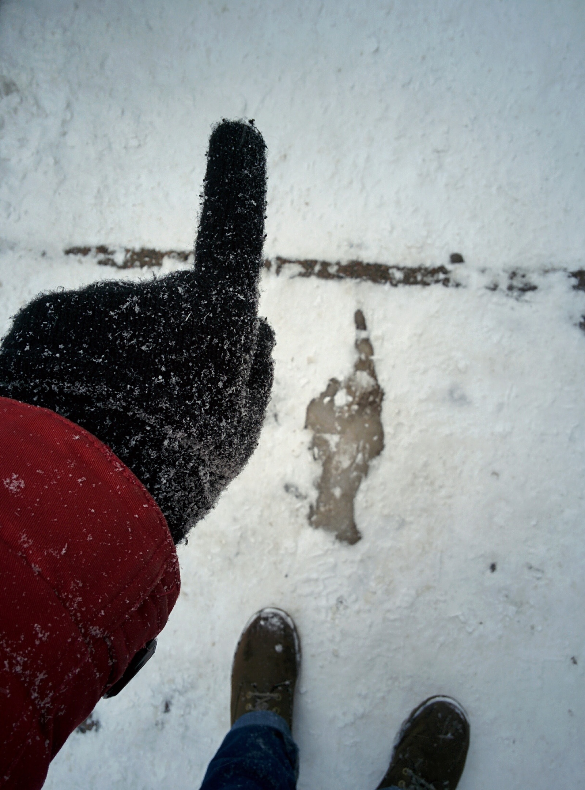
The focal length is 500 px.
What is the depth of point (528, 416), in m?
0.78
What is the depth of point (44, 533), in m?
0.39
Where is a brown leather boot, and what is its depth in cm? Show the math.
Position in the image: (266, 665)
Edge pixels: (259, 709), (274, 610)
Size in pixels = √((274 − 259)² + (709 − 610)²) = 100 px
Real size ≈ 16.0 cm
Depth = focal length × real size / size in pixels = 500 × 16.0 / 100 = 80.0 cm
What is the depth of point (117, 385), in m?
0.48
